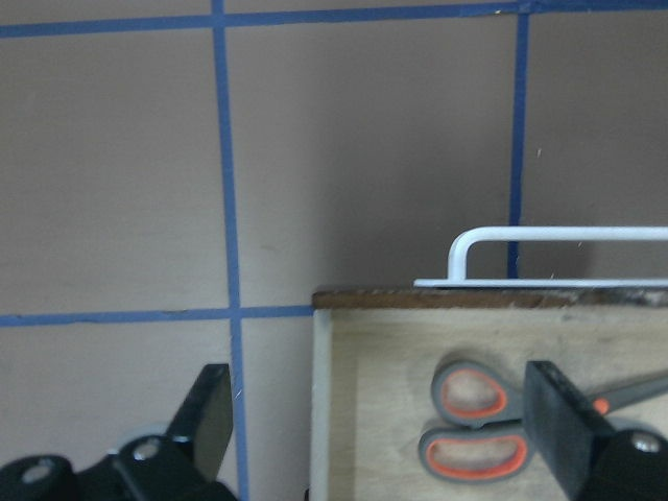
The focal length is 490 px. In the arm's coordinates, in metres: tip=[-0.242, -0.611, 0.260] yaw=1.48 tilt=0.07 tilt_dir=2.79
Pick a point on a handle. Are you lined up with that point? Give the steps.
Handle: pixel (487, 234)
Spot straight below the gripper: (365, 299)
Error right in the picture ≈ 0.072 m
Error up in the picture ≈ 0.030 m
Picture right, in the arm's axes = (cos(yaw), sin(yaw)) = (cos(1.48), sin(1.48)) = (0.091, 0.996)
Picture up, in the arm's axes = (-sin(yaw), cos(yaw)) = (-0.996, 0.091)
Move = error right × picture right + error up × picture up = 0.072 × (0.091, 0.996) + 0.030 × (-0.996, 0.091) = (-0.023, 0.074) m
Target = tip + move = (-0.242, -0.611) + (-0.023, 0.074) = (-0.265, -0.537) m
Length of the move = √((-0.023)² + 0.074²) = 0.077 m
Lined up (within 0.02 m)? 0.077 ≥ 0.02, so no
